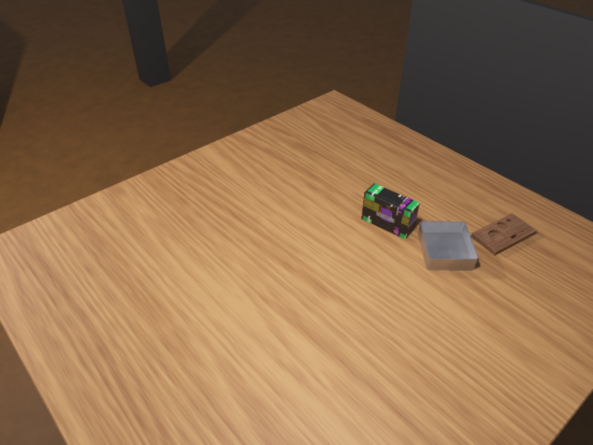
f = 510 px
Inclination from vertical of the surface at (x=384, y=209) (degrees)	0°
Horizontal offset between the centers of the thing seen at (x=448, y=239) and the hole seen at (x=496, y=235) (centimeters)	11.3 cm
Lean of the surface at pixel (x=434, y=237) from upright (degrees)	90°
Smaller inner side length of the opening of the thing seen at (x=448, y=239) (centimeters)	8.8 cm
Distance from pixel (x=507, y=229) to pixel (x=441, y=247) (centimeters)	14.9 cm
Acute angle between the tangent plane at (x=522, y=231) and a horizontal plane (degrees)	1°
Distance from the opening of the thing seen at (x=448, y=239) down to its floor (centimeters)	2.8 cm
